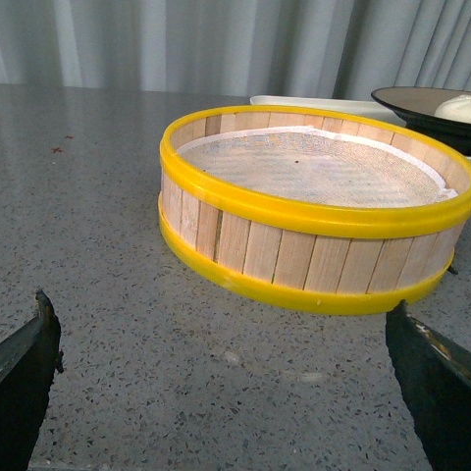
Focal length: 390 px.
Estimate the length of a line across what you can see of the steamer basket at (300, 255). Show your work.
True span ≈ 18.0 cm
Edge pixels: (162, 185), (458, 234)
Span in the image = √((458 − 162)² + (234 − 185)²) = 300 px
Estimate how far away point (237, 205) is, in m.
0.209
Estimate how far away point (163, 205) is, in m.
0.281
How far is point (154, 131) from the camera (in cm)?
51.2
